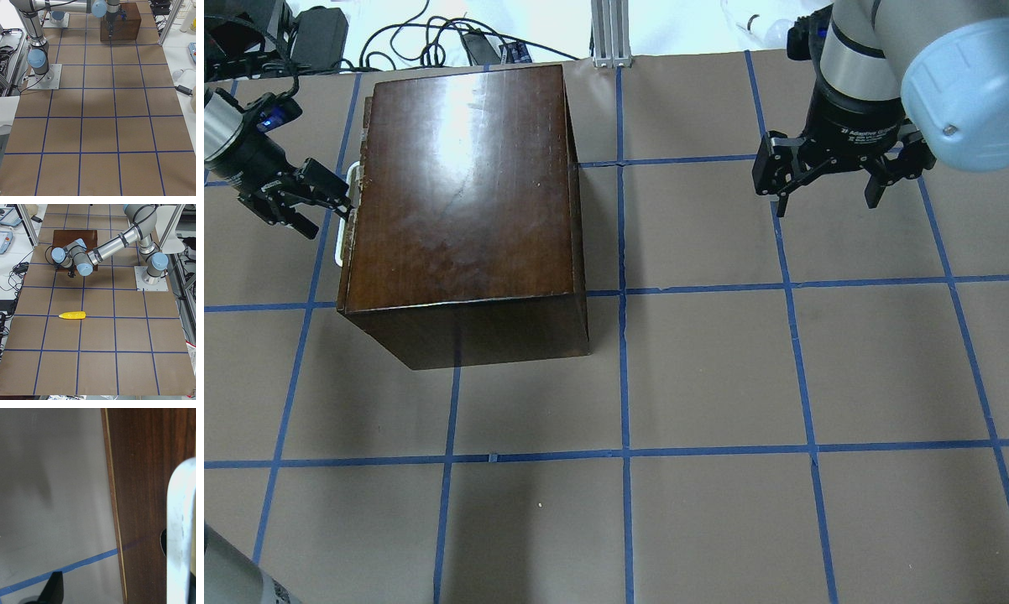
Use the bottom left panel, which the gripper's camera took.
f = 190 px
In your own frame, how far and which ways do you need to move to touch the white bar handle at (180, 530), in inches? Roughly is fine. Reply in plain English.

Looks like 1 in right, 2 in up and 2 in back.

